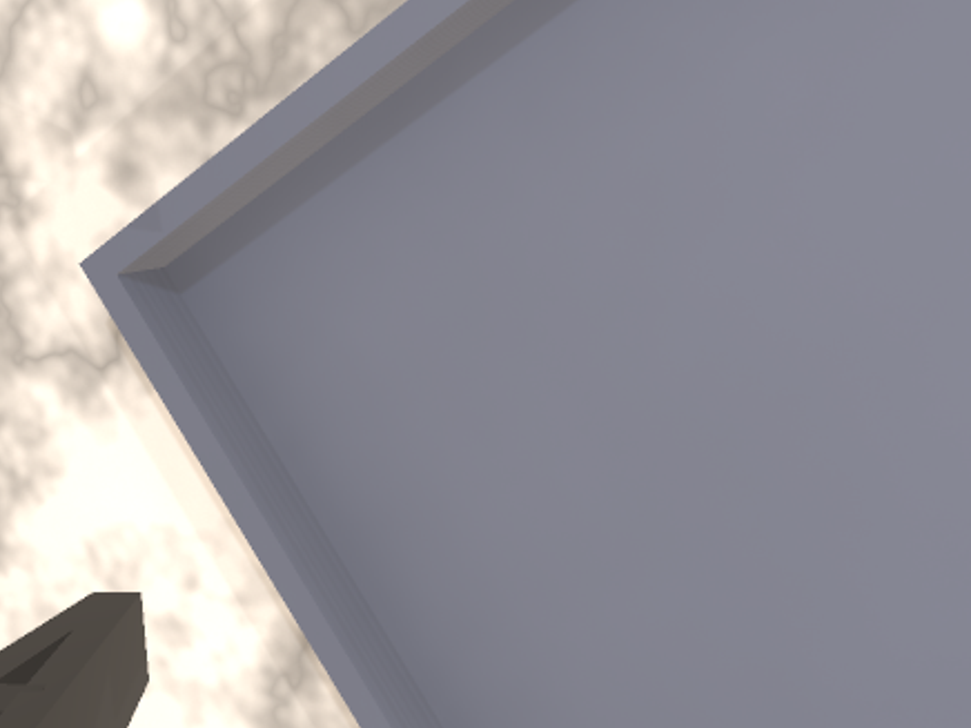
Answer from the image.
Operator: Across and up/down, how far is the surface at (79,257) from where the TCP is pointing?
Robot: 0.116 meters left; 0.004 meters up
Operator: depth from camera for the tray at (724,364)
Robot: approx. 0.214 meters
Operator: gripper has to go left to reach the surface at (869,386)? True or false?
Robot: false
